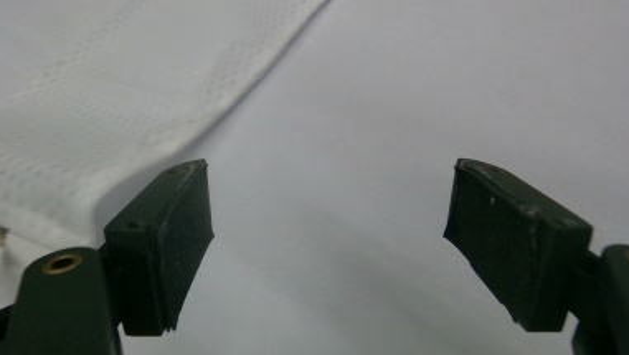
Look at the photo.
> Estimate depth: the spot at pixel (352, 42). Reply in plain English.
About 22.4 centimetres.
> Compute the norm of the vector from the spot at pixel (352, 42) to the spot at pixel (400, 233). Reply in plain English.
Close to 13.1 centimetres.
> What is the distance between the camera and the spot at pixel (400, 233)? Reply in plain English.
I'd estimate 15.1 centimetres.
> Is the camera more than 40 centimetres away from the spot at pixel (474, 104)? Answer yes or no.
no
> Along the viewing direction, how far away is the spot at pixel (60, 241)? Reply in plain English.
It's roughly 16.6 centimetres from the lens.
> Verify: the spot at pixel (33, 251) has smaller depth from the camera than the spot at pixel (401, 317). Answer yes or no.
no
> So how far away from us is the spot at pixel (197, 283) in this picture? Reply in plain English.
I'd say 14.9 centimetres.
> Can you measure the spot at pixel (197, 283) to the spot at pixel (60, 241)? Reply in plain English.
roughly 7.4 centimetres
